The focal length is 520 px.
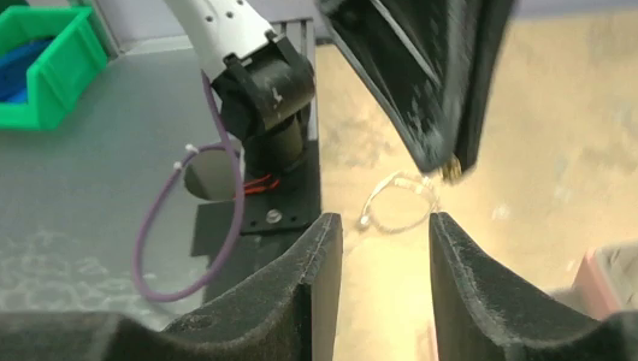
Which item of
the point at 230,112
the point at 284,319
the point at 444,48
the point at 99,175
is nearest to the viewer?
the point at 284,319

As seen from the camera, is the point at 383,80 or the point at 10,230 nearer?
the point at 383,80

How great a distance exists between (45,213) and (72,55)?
223 millimetres

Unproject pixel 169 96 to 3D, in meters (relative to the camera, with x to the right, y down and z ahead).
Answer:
(-0.191, -0.109, 0.705)

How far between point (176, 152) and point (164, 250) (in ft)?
0.454

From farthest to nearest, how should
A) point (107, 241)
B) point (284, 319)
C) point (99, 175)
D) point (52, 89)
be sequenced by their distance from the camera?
point (52, 89), point (99, 175), point (107, 241), point (284, 319)

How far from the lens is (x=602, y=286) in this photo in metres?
0.355

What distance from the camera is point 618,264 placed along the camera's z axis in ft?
1.211

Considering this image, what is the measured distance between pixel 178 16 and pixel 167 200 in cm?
19.7

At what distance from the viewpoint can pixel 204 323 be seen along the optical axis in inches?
2.98

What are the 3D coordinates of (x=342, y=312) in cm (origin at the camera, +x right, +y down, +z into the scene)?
(2.2, 11.6, 46.6)

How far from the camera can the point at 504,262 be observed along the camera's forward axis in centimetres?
46.7

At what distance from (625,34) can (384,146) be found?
0.394 meters

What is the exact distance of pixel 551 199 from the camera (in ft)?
1.659

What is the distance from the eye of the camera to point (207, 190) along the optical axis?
0.578 m

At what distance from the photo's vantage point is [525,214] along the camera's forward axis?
0.499m

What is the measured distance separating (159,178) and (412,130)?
1.506 ft

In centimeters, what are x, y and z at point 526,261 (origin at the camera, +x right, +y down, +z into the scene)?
(19.2, 7.5, 46.4)

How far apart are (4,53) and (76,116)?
127 mm

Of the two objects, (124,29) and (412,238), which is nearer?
(412,238)

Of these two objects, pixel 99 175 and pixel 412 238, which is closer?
pixel 412 238

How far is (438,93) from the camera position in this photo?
0.188m

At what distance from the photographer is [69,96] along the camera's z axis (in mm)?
705
